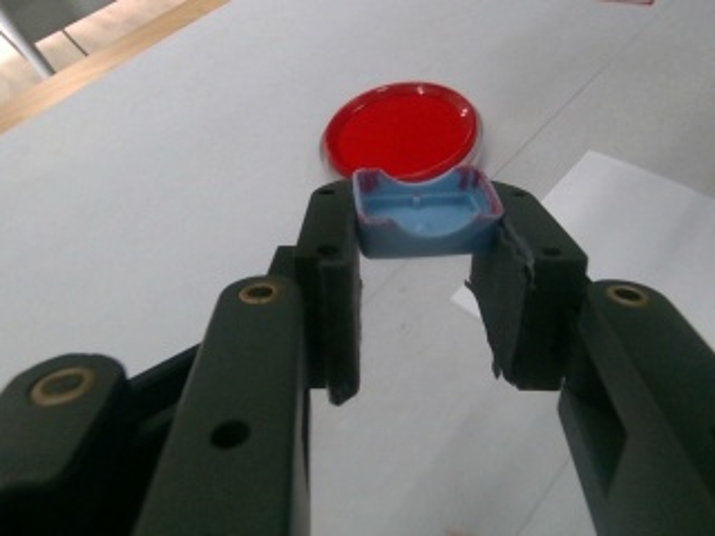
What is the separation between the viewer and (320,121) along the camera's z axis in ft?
0.91

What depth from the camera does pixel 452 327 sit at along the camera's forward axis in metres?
0.18

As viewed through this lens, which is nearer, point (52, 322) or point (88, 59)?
point (52, 322)

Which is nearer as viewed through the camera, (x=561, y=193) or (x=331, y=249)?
(x=331, y=249)

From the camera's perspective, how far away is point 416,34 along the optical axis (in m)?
0.31

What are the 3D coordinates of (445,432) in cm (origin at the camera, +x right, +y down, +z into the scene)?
(2.9, 5.5, 16.0)

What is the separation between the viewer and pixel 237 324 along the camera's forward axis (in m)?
0.07

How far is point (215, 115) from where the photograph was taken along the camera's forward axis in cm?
30.2

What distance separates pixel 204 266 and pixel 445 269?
0.11 meters

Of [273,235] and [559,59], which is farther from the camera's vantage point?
[559,59]

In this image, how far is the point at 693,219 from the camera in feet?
0.61

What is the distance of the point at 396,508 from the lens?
149 millimetres

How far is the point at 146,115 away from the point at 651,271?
0.987ft

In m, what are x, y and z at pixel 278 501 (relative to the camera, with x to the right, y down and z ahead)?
(-0.007, 0.021, 0.044)

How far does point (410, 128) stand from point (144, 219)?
0.472ft

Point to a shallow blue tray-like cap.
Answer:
(425, 211)

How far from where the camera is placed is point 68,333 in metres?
0.22

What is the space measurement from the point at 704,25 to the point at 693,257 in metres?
0.17
